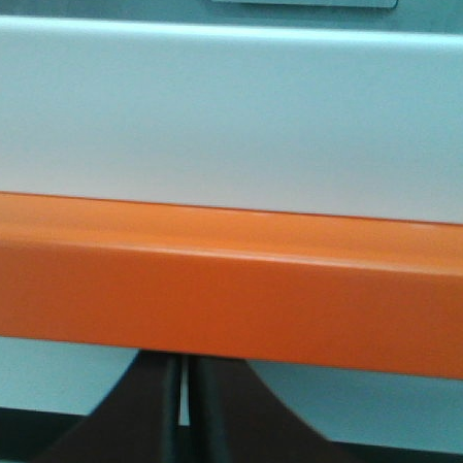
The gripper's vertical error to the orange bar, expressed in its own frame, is 2.9 centimeters up.
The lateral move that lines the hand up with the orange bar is 2.4 centimeters to the right.
